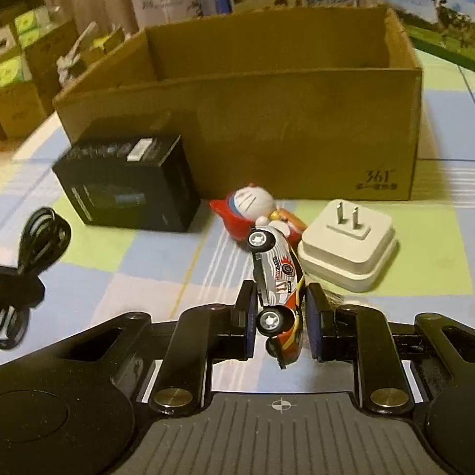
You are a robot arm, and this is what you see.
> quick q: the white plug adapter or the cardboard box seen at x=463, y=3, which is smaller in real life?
the white plug adapter
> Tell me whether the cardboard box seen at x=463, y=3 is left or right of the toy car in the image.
right
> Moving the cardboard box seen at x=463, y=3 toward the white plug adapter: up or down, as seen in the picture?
down
